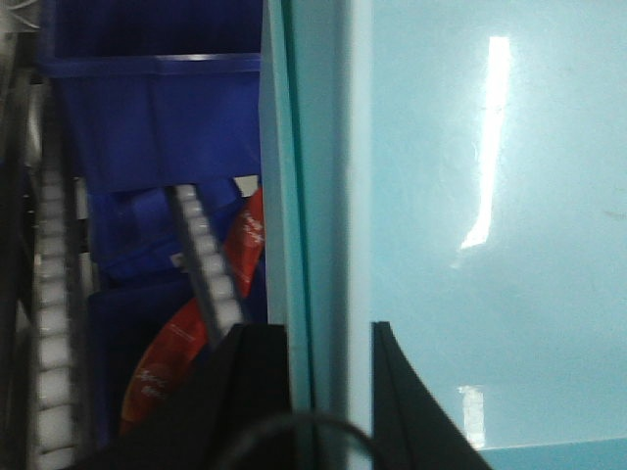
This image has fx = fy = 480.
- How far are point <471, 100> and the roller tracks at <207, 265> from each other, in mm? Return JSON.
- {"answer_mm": 406}
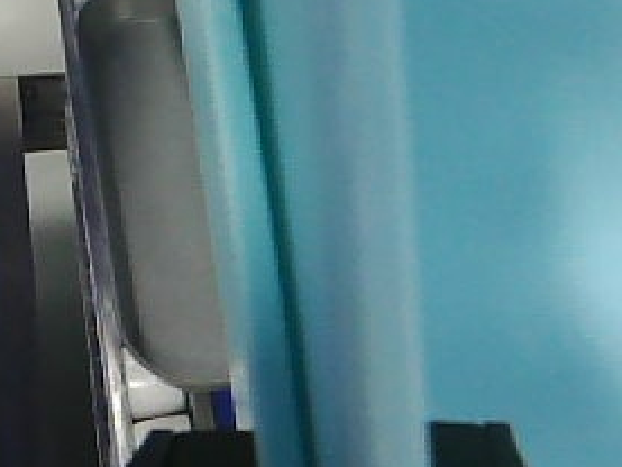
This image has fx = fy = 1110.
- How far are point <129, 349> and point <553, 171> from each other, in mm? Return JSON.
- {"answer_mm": 285}
